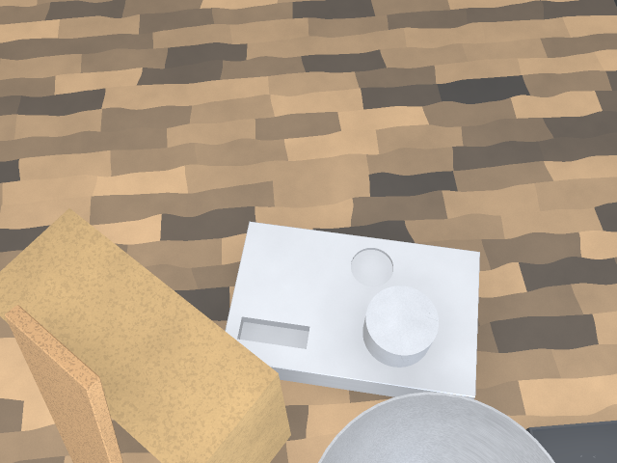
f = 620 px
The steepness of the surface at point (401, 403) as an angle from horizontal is 79°.
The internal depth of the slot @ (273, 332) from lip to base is 1.1 centimetres.
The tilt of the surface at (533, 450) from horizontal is 80°.
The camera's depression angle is 63°.
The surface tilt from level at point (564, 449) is 0°.
